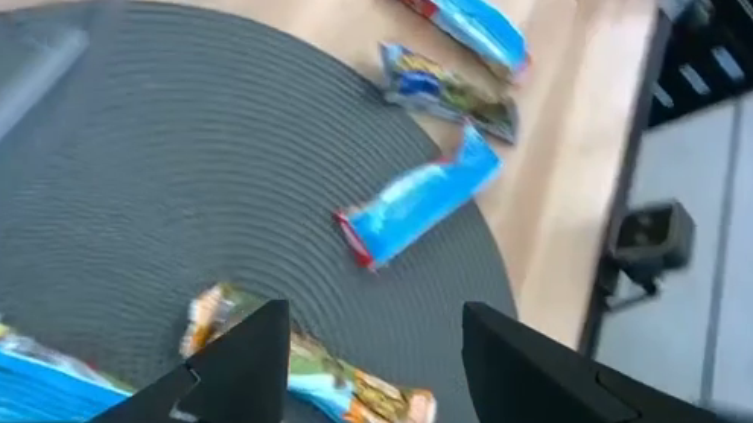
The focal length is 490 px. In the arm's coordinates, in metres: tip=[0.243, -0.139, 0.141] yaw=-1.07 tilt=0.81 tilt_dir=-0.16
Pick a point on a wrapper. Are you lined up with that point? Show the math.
Wrapper: at (426, 194)
Going straight down, the gripper lands at: (194, 344)
Error right in the image ≈ 0.117 m
Error up in the image ≈ 0.083 m
Image right, in the arm's axes = (cos(yaw), sin(yaw)) = (cos(-1.07), sin(-1.07)) = (0.480, -0.877)
Image up, in the arm's axes = (-sin(yaw), cos(yaw)) = (0.877, 0.480)
Move = error right × image right + error up × image up = 0.117 × (0.480, -0.877) + 0.083 × (0.877, 0.480) = (0.129, -0.063) m
New position = tip + move = (0.243, -0.139) + (0.129, -0.063) = (0.372, -0.202) m
Distance to move = √(0.129² + (-0.063)²) = 0.144 m
Lined up (within 0.02 m)? 0.144 ≥ 0.02, so no
